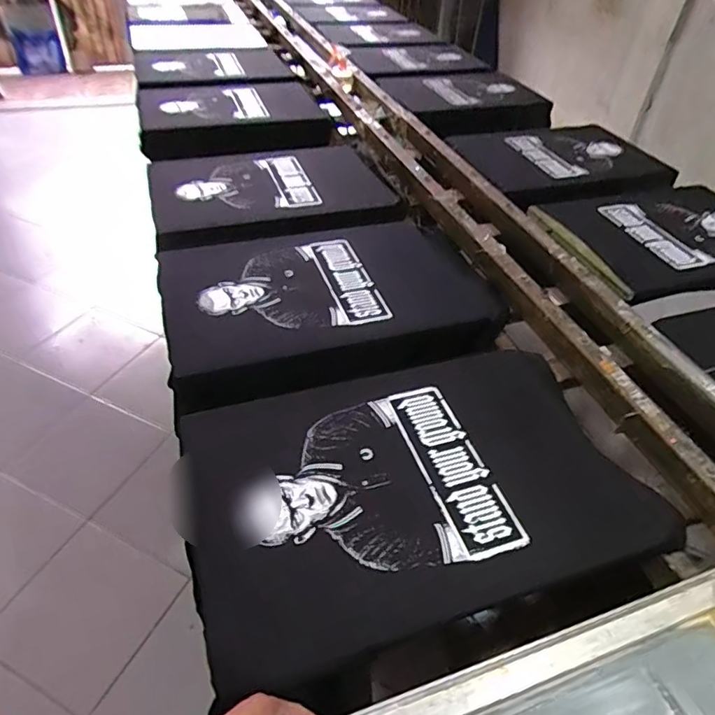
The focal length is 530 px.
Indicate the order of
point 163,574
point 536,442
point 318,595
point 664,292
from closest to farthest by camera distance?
point 318,595
point 536,442
point 664,292
point 163,574

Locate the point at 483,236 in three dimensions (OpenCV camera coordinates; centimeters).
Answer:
(28.2, -26.9, 118.1)

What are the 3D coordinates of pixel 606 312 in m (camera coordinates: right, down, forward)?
(0.491, -0.089, 1.042)

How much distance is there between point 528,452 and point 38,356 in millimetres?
2021

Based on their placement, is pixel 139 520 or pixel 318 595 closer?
pixel 318 595

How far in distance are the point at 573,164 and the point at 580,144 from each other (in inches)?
4.16

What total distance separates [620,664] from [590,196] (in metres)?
1.260

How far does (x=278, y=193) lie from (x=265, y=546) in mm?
934

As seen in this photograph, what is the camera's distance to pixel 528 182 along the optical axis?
5.307ft

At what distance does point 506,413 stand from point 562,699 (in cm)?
47.8

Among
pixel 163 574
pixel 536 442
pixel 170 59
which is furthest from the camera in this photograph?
pixel 170 59

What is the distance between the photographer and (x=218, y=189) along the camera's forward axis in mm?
1365

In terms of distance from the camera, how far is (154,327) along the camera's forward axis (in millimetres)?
2482

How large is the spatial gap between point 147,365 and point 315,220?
1.274m

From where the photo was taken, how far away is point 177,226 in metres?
1.314

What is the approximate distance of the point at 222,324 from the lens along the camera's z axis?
1003mm

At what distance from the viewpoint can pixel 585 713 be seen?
548 millimetres

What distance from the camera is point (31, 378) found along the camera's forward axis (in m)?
2.107

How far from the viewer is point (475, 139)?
1739mm

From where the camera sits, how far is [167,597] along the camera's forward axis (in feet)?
4.820

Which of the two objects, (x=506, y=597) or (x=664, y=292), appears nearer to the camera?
(x=506, y=597)

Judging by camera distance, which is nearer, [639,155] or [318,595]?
[318,595]

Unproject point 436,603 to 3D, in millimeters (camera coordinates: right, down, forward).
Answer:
(95, 293, 631)
